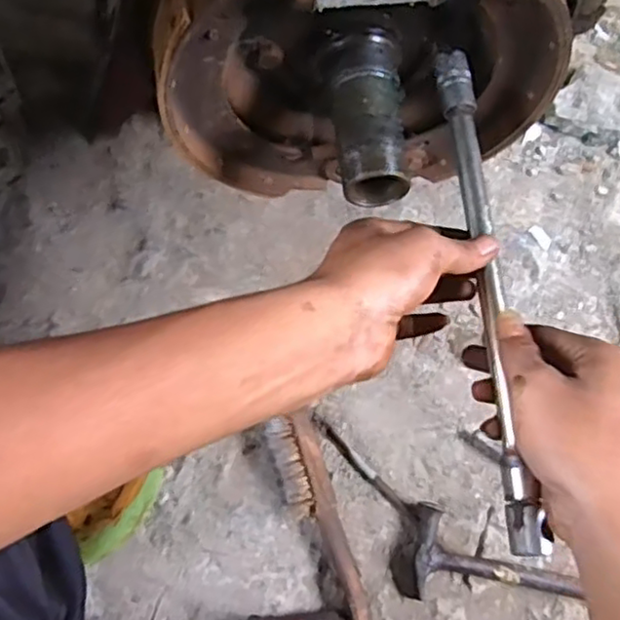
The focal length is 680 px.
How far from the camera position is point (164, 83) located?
387mm

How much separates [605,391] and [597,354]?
28mm

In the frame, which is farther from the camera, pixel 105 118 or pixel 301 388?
pixel 105 118

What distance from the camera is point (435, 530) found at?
0.685 metres

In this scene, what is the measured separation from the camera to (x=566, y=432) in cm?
30.0

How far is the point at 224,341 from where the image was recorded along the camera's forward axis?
0.975ft

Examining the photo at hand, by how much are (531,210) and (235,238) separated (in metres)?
0.368

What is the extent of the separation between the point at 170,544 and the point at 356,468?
0.670ft

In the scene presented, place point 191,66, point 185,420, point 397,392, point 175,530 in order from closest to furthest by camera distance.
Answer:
1. point 185,420
2. point 191,66
3. point 175,530
4. point 397,392

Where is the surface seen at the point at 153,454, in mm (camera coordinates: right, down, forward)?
(-66, 61, 289)

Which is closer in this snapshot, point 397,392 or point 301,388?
point 301,388

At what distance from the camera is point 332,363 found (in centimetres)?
32.1

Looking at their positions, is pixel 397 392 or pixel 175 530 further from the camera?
pixel 397 392

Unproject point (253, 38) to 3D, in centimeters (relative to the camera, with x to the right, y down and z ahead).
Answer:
(-3.5, -16.9, 42.0)

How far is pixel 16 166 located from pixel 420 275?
52.2 centimetres

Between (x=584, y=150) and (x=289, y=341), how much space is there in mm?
687

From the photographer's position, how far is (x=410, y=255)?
341 mm

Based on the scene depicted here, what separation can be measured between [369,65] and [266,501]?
46.2 centimetres

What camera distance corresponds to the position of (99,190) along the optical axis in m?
0.824

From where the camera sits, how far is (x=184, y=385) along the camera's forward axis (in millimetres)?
288

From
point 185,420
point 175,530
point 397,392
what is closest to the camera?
point 185,420

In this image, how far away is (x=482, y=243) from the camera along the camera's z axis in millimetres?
388

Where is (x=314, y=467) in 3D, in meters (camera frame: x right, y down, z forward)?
(0.005, 0.160, 0.691)
